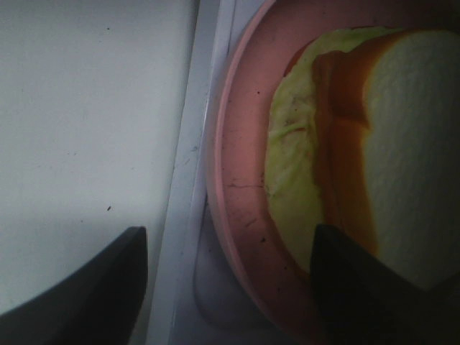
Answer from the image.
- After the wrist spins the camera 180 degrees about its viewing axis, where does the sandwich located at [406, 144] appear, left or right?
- left
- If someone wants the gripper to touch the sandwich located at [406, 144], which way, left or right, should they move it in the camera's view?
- right
